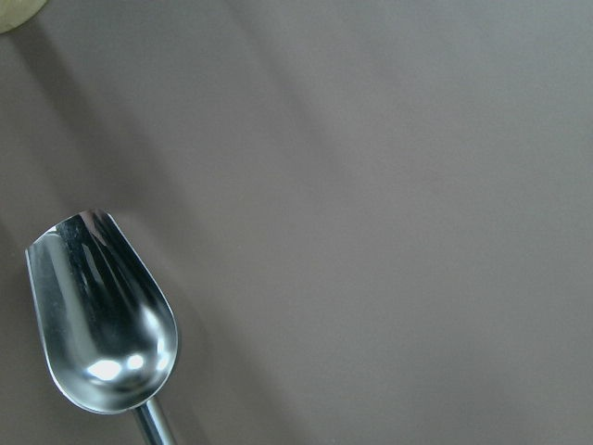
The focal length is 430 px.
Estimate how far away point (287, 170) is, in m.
0.334
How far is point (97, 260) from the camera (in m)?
0.312
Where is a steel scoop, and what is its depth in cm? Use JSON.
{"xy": [107, 328], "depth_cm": 30.1}
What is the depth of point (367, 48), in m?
0.327
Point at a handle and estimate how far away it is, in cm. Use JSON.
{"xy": [149, 414], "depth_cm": 30.3}
